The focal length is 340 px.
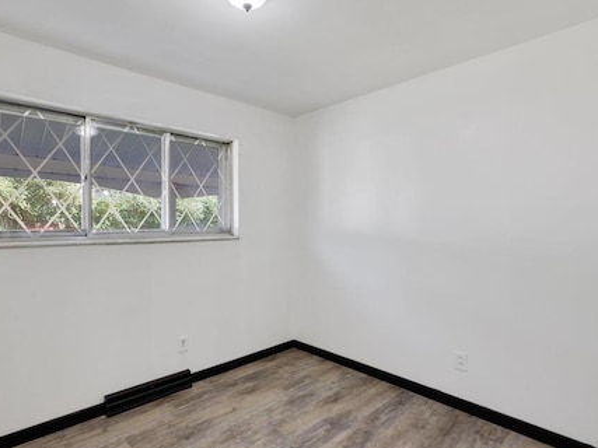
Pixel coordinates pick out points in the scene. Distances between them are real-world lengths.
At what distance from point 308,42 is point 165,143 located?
4.41 ft

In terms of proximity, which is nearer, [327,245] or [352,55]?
[352,55]

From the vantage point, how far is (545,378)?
2085mm

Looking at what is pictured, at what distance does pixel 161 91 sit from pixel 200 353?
2.12 m

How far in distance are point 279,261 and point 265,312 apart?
1.75 ft

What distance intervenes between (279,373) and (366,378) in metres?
0.74

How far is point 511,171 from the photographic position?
87.5 inches

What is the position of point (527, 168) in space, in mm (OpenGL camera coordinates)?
(1367, 331, -2164)

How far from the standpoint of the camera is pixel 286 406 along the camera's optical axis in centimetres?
240

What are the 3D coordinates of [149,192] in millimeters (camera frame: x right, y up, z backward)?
(-1199, 246, -2626)

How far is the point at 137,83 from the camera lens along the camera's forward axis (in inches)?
95.9

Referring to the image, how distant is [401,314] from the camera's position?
2.74m

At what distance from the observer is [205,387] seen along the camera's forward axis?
2644mm

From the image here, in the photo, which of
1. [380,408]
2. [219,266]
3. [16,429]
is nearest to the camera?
[16,429]

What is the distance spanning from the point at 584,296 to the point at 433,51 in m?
1.69

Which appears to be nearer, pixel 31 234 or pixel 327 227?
pixel 31 234

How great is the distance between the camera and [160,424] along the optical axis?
83.6 inches

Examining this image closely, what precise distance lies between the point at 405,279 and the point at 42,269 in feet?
8.26

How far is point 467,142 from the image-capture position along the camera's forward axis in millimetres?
2406

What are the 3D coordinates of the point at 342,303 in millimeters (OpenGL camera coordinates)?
(383, -733, -3154)

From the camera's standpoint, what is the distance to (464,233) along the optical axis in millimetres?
2414

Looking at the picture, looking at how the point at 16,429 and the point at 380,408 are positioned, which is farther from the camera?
the point at 380,408

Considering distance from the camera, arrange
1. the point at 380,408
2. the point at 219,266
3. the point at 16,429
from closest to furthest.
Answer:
1. the point at 16,429
2. the point at 380,408
3. the point at 219,266
